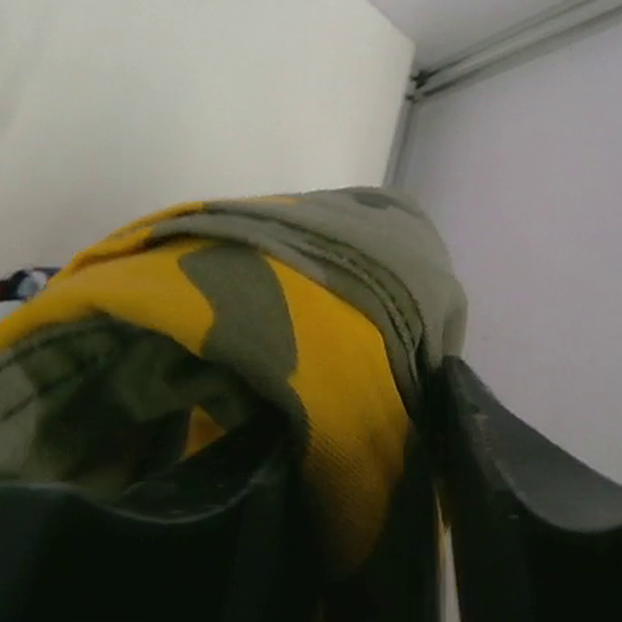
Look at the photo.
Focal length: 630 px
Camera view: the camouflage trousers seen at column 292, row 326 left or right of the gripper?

left

